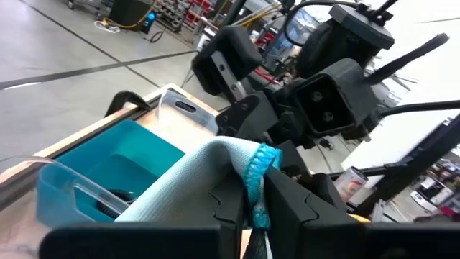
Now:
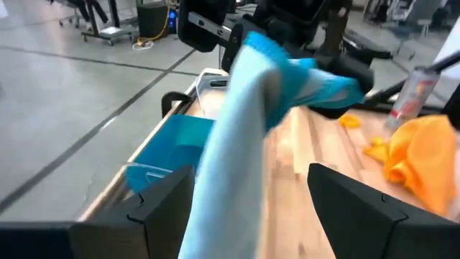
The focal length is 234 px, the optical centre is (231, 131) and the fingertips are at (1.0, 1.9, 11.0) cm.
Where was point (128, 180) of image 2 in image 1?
[39, 181]
